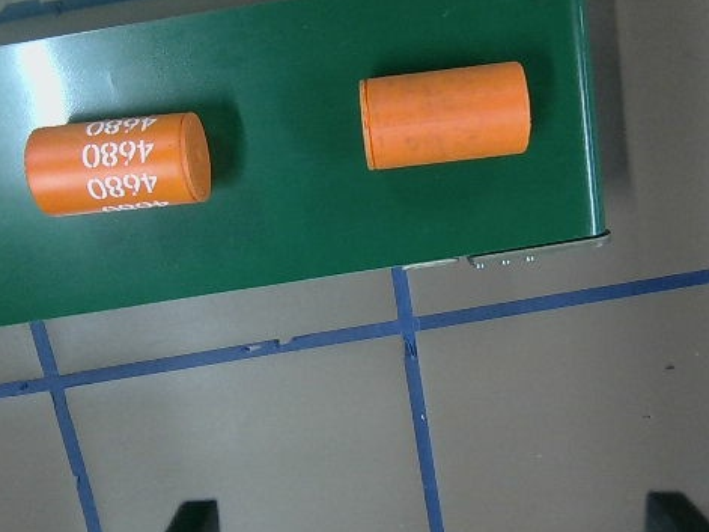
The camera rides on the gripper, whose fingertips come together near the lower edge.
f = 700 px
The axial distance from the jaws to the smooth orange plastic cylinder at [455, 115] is 7.8 in.
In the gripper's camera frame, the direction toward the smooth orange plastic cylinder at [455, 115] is up.
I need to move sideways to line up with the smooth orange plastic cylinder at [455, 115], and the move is 1.0 in right.
